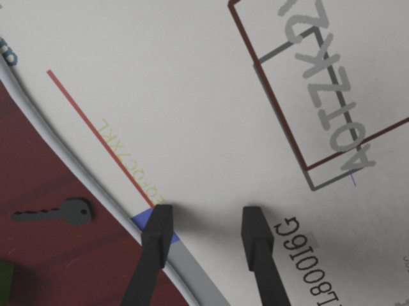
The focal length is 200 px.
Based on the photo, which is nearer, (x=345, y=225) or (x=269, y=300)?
(x=269, y=300)

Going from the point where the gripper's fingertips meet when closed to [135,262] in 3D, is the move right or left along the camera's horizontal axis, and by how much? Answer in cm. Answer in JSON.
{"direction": "left", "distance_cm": 5.2}

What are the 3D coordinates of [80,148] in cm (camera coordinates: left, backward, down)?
(7.1, -11.6, -0.2)

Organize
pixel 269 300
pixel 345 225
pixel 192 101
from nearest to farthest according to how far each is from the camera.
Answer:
pixel 269 300
pixel 192 101
pixel 345 225

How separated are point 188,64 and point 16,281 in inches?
7.83

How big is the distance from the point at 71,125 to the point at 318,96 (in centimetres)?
13.4

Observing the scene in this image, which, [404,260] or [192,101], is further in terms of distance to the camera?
[404,260]

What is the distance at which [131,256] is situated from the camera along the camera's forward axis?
0.143 m

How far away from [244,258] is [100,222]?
101mm

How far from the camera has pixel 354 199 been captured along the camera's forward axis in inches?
4.96

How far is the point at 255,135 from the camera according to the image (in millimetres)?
113

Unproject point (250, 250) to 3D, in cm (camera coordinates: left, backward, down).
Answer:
(-2.3, -9.8, 4.7)

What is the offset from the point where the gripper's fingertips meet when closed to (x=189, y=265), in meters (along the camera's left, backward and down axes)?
(0.012, -0.018, 0.038)

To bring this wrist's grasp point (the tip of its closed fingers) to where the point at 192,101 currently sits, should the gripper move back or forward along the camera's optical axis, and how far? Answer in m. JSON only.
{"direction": "back", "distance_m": 0.018}

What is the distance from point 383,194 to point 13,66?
219mm

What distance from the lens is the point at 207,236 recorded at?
5.32 inches

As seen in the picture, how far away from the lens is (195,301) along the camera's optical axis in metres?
0.150

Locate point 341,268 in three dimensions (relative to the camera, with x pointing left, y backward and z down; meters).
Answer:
(-0.097, -0.144, 0.083)

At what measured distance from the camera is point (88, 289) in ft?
0.502

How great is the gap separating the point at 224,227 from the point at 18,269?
0.153 metres

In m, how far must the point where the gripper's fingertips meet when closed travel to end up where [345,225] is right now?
0.091

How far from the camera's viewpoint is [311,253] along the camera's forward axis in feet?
0.458

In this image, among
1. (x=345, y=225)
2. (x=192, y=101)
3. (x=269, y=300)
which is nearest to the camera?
(x=269, y=300)

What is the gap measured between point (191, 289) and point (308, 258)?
3.45 inches

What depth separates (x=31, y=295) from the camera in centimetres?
15.5

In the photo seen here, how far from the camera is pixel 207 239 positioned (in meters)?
0.136
